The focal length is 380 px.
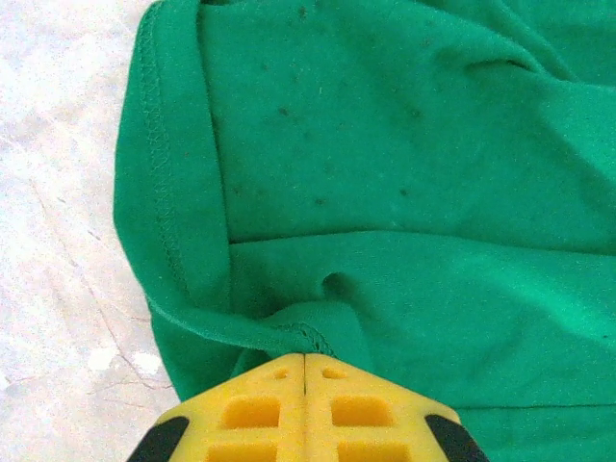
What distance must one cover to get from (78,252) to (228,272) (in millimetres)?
56

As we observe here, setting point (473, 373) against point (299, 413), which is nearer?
point (299, 413)

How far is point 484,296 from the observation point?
0.14 metres

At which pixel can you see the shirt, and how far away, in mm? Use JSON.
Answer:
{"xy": [385, 192], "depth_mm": 136}

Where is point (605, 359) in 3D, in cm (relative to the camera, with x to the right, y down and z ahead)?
(13.0, 5.5, 16.1)

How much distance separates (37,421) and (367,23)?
0.596 ft

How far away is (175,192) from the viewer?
114 mm

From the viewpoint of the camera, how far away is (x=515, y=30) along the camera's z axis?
13.2 centimetres

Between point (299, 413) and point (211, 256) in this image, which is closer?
point (299, 413)

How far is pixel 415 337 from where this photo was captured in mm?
141

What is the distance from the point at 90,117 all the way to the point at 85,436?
0.390 ft

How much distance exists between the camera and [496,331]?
0.15 m

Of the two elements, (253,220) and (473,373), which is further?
(473,373)

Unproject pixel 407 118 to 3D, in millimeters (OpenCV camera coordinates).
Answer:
(37, -40, 132)

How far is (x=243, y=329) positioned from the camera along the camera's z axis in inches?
3.99

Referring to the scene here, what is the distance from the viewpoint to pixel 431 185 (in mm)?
139

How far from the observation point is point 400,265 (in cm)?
13.3

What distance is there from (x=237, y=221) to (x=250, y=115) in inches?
1.38
